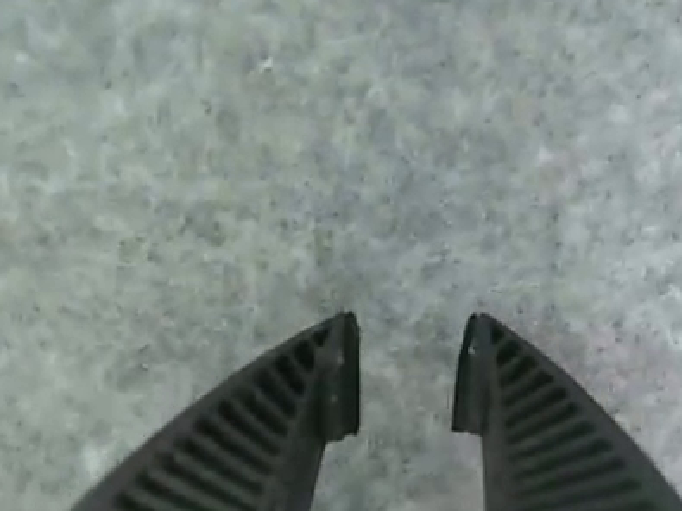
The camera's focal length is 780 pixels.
Pixel (x=646, y=296) lies at roughly 14.1 centimetres from the camera.
Seen from the camera, pixel (x=190, y=202) lies at a depth of 13.6 centimetres.
Pixel (x=663, y=130) sits 14.2 centimetres from the camera.
The camera is separated from pixel (x=223, y=239) by 13.6 centimetres.
Pixel (x=662, y=45) lies at roughly 14.3 centimetres from the camera.
